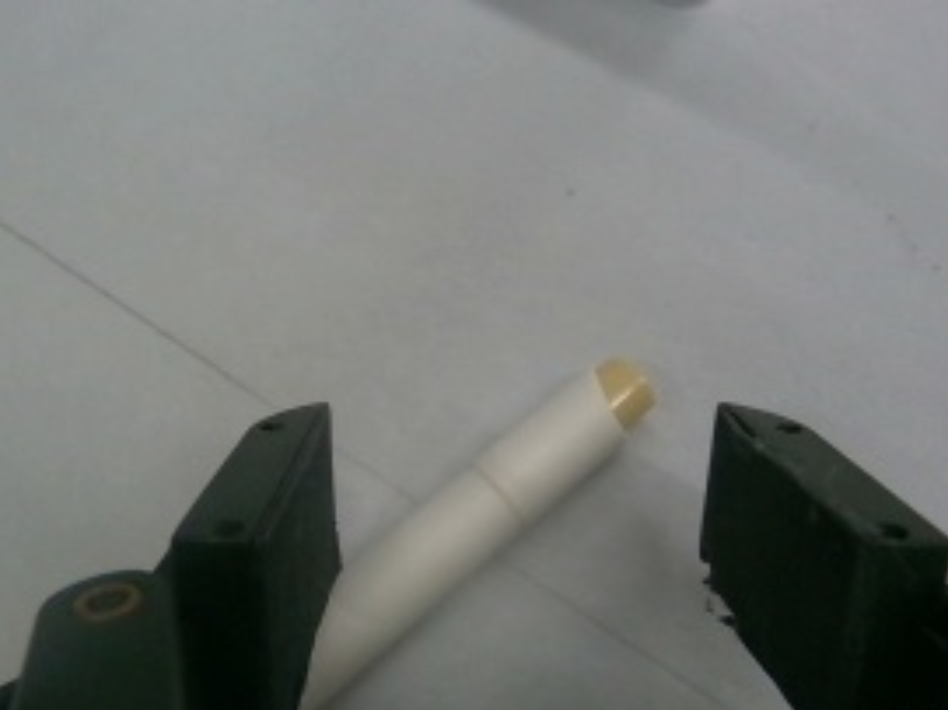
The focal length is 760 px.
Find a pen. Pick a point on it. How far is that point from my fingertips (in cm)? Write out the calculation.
Where the fingertips would meet: at (513, 462), depth ~ 11.2 cm
Pen: at (484, 501), depth ~ 11.3 cm
Ahead = object depth - fingertip depth = 11.3 - 11.2 = 0.1 cm
Right of the fingertips ~ -0.4 cm
Down from the fingertips ~ 0.6 cm
Straight-line distance = sqrt(ahead**2 + right**2 + down**2) = sqrt(0.1**2 + (-0.4)**2 + 0.6**2) = 0.7 cm
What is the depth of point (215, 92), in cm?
14.0
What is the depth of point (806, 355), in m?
0.13
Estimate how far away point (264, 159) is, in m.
0.14
